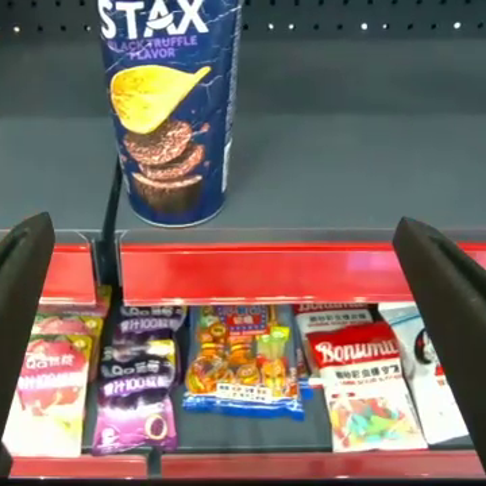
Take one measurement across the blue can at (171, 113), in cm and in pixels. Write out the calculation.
Actual size: about 6.4 cm
Edge pixels: (112, 113), (231, 113)
Size in pixels = 231 - 112 = 119 px
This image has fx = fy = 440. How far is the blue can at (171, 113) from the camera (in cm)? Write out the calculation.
Distance from the camera = focal length * actual size / size in pixels = 440 * 6.4 / 119 = 23.7 cm
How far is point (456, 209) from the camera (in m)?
0.287
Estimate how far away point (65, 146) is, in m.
0.347
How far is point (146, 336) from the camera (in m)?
0.671
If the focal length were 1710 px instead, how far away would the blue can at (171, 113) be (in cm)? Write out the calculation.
Distance from the camera = focal length * actual size / size in pixels = 1710 * 6.4 / 119 = 92.0 cm
